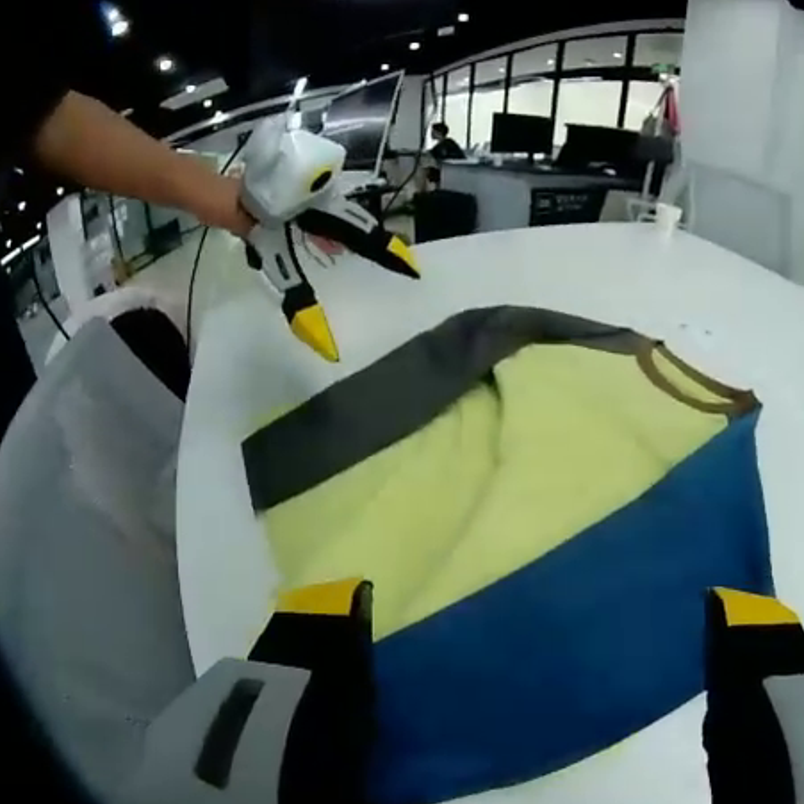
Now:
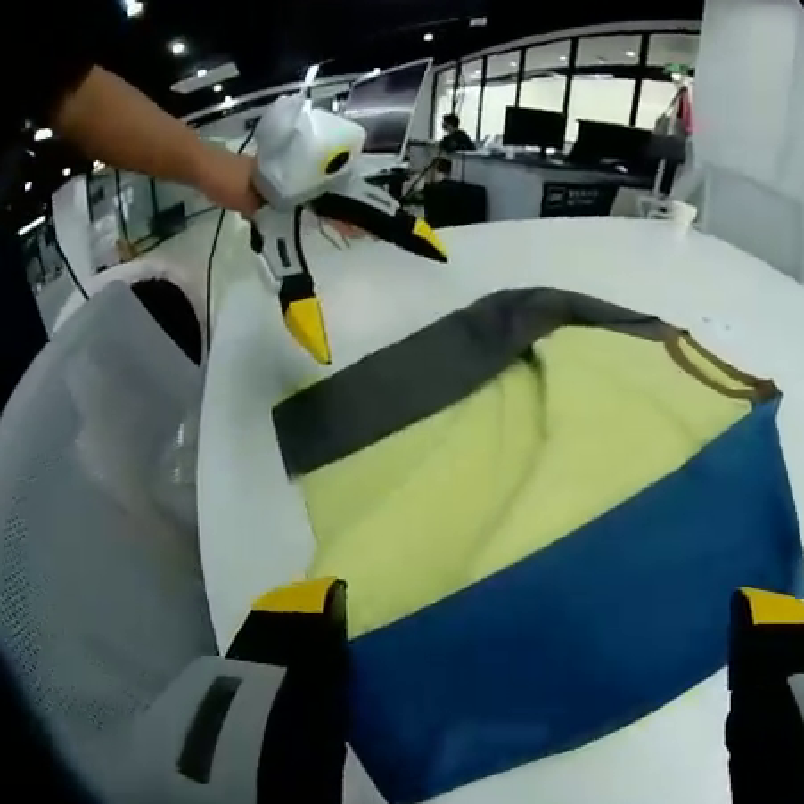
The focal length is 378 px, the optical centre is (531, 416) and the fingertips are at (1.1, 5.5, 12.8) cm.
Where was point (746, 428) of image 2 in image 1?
[721, 444]
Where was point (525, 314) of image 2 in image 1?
[490, 334]
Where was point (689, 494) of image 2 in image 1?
[659, 516]
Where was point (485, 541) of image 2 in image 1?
[437, 572]
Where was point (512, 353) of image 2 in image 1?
[473, 377]
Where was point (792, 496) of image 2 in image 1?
[765, 515]
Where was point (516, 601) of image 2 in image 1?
[486, 625]
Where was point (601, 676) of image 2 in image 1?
[578, 699]
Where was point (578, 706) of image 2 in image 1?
[557, 729]
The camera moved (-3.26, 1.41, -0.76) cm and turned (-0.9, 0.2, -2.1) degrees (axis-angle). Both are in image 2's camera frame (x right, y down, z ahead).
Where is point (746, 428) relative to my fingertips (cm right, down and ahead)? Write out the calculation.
In image 1: (721, 444)
Lens distortion: too large to triangulate
Depth by eye: about 28.3 cm
Right of the camera: about 18.1 cm
Down from the camera: about 1.0 cm
From the fingertips = (right, down, depth) - fingertips = (18.1, 1.0, 28.3) - (1.1, 5.5, 12.8) = (17.0, -4.5, 15.5) cm
Between the fingers? no
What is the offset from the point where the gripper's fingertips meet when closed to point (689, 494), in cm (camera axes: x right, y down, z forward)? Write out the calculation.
In image 1: (659, 516)
Lens distortion: too large to triangulate
Depth by eye: about 24.0 cm
Right of the camera: about 10.8 cm
Down from the camera: about 5.4 cm
From the fingertips = (right, down, depth) - fingertips = (10.8, 5.4, 24.0) - (1.1, 5.5, 12.8) = (9.7, -0.1, 11.2) cm
Between the fingers? no
